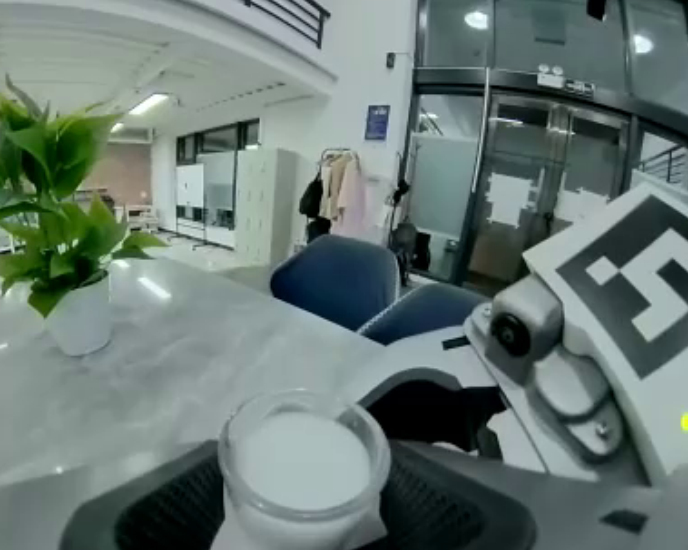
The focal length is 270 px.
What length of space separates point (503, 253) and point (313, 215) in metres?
2.369

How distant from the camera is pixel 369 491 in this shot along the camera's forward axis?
0.064m

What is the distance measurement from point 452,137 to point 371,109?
3.460 feet

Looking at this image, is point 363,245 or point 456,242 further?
point 456,242

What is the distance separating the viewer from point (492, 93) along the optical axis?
9.664ft

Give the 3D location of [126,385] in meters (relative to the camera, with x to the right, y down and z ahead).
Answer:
(-0.240, 0.119, 0.231)

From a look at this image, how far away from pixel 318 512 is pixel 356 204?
3.461 meters

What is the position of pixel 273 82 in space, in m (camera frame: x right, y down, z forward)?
(-0.942, -2.872, 3.610)

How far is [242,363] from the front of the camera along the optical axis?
0.317m

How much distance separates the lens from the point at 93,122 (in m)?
0.185

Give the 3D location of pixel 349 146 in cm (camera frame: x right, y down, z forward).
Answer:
(10.0, -170.5, 354.6)

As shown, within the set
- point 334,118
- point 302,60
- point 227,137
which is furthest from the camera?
point 227,137

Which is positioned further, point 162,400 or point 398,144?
point 398,144

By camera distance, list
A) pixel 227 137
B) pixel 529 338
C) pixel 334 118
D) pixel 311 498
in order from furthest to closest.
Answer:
pixel 227 137 > pixel 334 118 > pixel 529 338 > pixel 311 498

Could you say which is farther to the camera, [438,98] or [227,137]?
[227,137]

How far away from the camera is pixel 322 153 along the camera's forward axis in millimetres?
3401

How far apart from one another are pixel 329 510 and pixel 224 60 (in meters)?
3.589

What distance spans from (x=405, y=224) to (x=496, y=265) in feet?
4.087

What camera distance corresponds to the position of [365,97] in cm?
330.3

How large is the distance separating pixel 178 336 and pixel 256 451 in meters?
0.347

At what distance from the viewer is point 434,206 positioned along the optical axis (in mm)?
3479

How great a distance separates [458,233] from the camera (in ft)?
11.184

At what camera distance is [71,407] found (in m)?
0.178
